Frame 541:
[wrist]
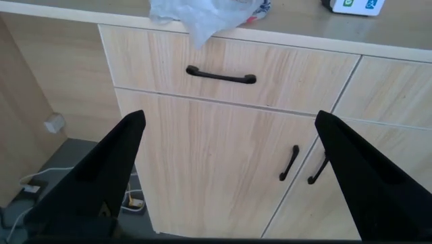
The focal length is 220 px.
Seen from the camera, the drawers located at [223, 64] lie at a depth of 39.5 centimetres.
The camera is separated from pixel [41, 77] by 105.8 centimetres.
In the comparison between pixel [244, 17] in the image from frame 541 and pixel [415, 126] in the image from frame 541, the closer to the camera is pixel [244, 17] in the image from frame 541.
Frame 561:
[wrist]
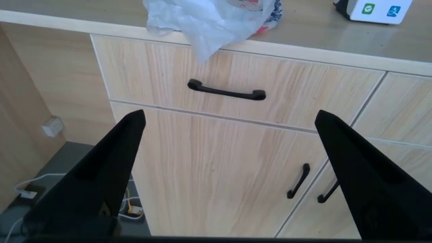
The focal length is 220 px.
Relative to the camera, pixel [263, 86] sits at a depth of 35.5 centimetres.
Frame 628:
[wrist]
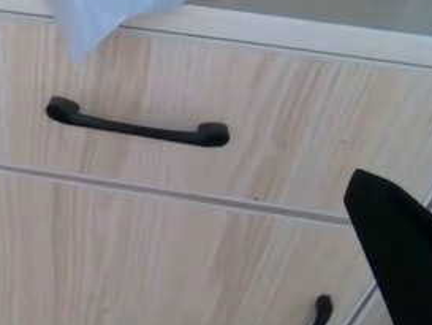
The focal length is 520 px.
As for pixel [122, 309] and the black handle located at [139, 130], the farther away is pixel [122, 309].
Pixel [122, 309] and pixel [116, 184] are 16.1 centimetres apart.
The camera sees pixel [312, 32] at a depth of 33.1 centimetres.
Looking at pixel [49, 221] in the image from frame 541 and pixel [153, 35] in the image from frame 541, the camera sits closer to pixel [49, 221] in the image from frame 541.
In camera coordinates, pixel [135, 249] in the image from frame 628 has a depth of 44.6 centimetres.
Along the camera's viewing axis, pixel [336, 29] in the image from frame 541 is 37.9 centimetres out.
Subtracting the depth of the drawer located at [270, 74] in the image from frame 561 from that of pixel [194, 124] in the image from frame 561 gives 9.2 centimetres.
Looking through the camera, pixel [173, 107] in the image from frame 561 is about 41.1 centimetres away.
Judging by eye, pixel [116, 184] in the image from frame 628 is 40.2 centimetres from the camera.
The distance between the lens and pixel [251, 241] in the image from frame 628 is 44.0 centimetres.
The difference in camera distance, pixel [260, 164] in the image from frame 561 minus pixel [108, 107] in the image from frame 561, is -58.7 centimetres.
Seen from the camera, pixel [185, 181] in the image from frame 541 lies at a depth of 65.7 centimetres.
